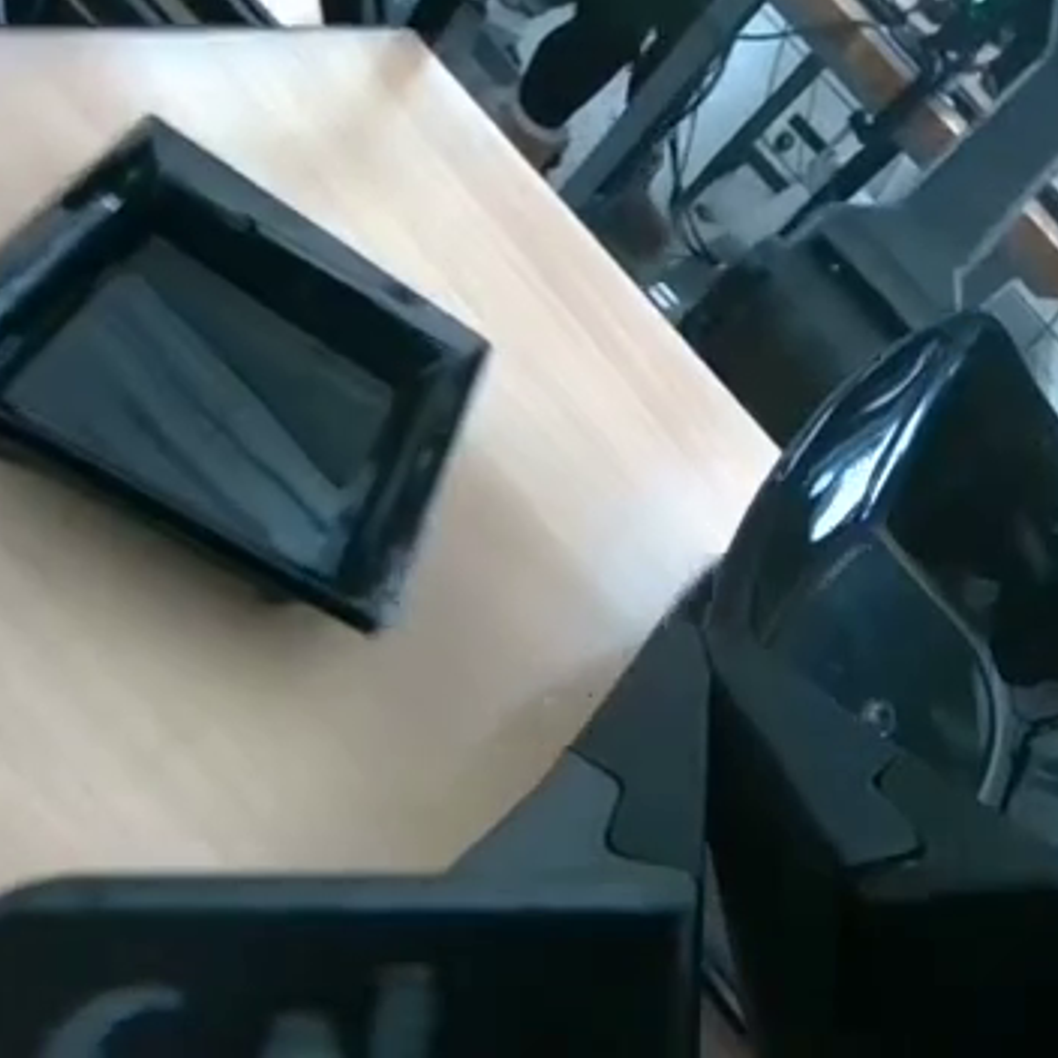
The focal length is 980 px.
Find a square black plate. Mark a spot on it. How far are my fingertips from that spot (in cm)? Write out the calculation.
Where the fingertips would meet: at (682, 677), depth ≈ 10.9 cm
Square black plate: at (187, 368), depth ≈ 14.2 cm
Forward = object depth - fingertip depth = 14.2 - 10.9 = 3.3 cm
Right of the fingertips ≈ -6.9 cm
Down from the fingertips ≈ -3.9 cm
Total distance = √(forward² + right² + down²) = √(3.3² + (-6.9)² + (-3.9)²) = 8.6 cm
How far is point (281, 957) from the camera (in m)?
0.03
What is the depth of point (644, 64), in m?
1.64
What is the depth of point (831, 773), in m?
0.07
